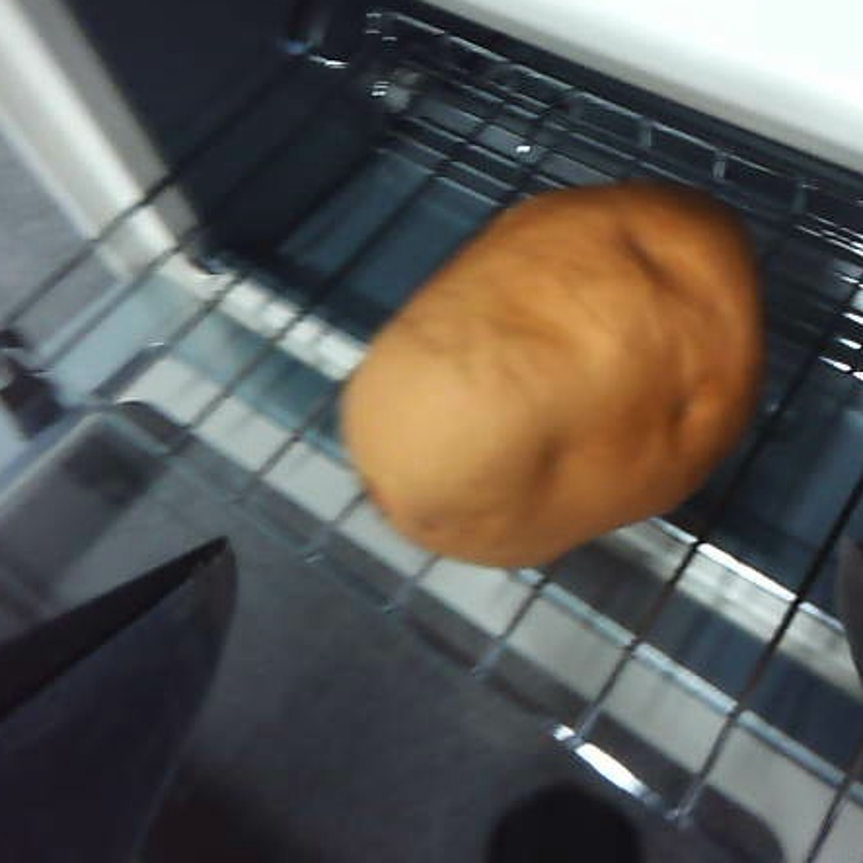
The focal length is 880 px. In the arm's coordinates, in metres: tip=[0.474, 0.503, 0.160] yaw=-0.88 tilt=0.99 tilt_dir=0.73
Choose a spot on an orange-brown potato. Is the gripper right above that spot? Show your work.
Orange-brown potato: pixel (562, 384)
Where the gripper would land: (570, 765)
Error right in the picture ≈ 0.002 m
Error up in the picture ≈ 0.027 m
Picture right, in the arm's axes = (cos(yaw), sin(yaw)) = (cos(-0.88), sin(-0.88)) = (0.637, -0.771)
Picture up, in the arm's axes = (-sin(yaw), cos(yaw)) = (0.771, 0.637)
Move = error right * picture right + error up * picture up = 0.002 * (0.637, -0.771) + 0.027 * (0.771, 0.637) = (0.022, 0.016) m
Goal = tip + move = (0.474, 0.503) + (0.022, 0.016) = (0.496, 0.519) m
Length of the move = sqrt(0.022^2 + 0.016^2) = 0.027 m
Lined up (within 0.02 m)? 0.027 >= 0.02, so no
